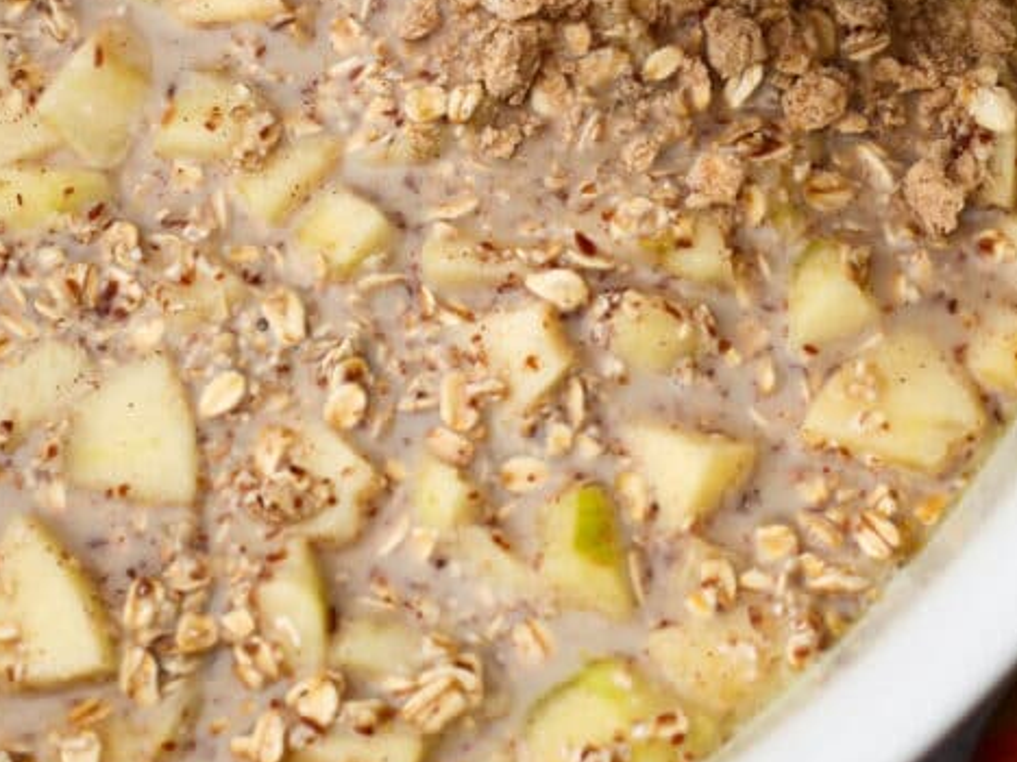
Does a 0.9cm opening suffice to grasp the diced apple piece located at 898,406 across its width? No.
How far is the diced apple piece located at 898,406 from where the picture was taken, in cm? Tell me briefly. About 59.0cm.
